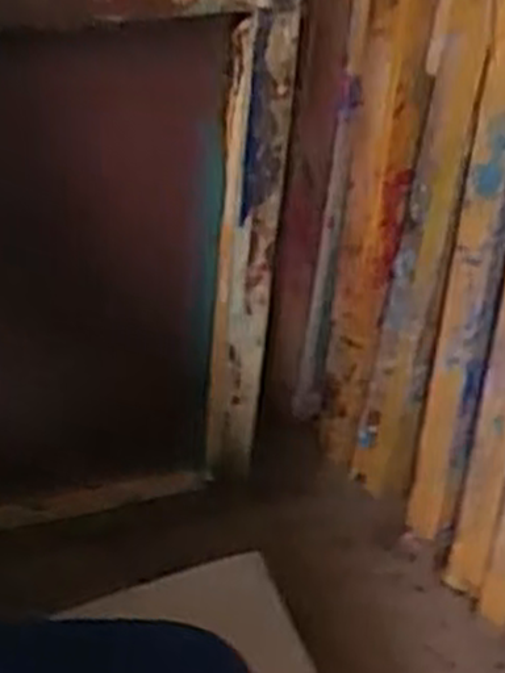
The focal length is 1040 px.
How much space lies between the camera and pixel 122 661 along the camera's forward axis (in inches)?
25.74

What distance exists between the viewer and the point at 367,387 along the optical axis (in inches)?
36.25

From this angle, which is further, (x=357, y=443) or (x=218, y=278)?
(x=357, y=443)

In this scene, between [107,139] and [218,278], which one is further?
[218,278]

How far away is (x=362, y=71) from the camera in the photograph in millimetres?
800

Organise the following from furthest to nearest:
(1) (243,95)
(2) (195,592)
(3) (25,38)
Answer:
(2) (195,592)
(1) (243,95)
(3) (25,38)

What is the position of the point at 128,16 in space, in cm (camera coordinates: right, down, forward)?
(-7.8, -19.3, 66.9)

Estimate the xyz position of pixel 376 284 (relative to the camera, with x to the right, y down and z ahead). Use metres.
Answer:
(0.100, -0.040, 0.874)

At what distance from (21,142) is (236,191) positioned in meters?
0.16

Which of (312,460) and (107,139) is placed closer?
(107,139)

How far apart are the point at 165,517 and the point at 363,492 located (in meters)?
0.19

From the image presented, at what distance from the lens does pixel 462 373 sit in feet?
2.72

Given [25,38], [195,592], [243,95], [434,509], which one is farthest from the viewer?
[434,509]

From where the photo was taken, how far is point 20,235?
741 mm

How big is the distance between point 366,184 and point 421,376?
6.39 inches

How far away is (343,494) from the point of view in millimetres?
956

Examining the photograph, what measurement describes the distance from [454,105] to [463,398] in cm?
22.1

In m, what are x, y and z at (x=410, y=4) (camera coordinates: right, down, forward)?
(0.106, -0.224, 0.770)

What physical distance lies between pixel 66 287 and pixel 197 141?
0.474 ft

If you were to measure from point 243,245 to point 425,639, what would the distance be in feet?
1.20

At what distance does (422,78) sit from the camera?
0.78 metres

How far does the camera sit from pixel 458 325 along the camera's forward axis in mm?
804

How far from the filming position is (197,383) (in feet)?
2.85
